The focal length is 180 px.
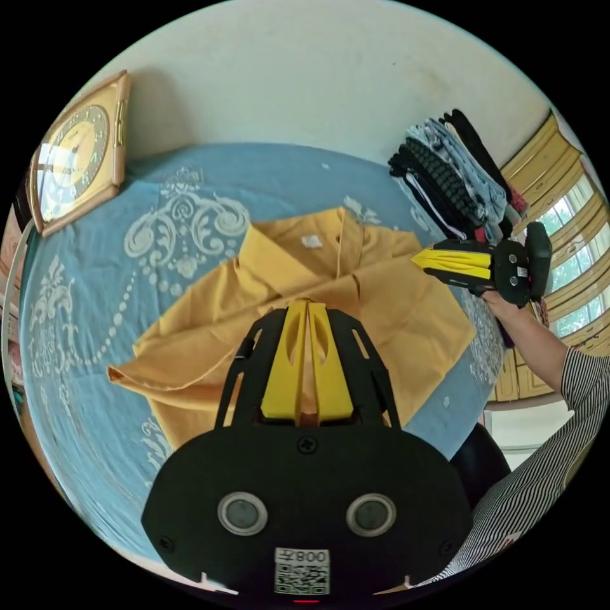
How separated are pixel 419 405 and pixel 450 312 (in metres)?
0.324

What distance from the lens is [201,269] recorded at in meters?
0.319

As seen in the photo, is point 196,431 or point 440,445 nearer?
point 196,431

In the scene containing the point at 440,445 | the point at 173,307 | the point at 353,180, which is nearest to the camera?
the point at 173,307

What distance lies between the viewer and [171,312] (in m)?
0.263

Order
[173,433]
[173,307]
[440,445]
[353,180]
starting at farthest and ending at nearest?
1. [353,180]
2. [440,445]
3. [173,307]
4. [173,433]

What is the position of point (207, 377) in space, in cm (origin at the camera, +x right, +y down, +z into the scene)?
(-15.9, 10.8, 24.8)

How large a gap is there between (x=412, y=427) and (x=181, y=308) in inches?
22.58

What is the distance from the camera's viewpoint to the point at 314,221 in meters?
0.421

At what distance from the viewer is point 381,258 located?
1.484 feet

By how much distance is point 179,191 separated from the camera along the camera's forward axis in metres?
0.349

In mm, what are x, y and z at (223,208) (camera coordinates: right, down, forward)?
(-208, -254, 374)

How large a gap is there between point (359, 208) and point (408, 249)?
8.31 inches

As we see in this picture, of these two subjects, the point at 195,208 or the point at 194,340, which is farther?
the point at 195,208

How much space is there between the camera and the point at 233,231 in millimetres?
365

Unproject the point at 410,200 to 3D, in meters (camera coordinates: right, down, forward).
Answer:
(0.521, -0.548, 0.702)

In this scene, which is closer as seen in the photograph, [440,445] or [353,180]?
[440,445]

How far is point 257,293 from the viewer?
0.314 metres

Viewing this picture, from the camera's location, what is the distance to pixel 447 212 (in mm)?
574

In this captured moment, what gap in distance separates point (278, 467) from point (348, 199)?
2.151 feet

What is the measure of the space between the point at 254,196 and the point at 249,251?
0.227m

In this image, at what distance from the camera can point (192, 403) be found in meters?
0.219

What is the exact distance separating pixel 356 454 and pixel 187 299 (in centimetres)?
33.4
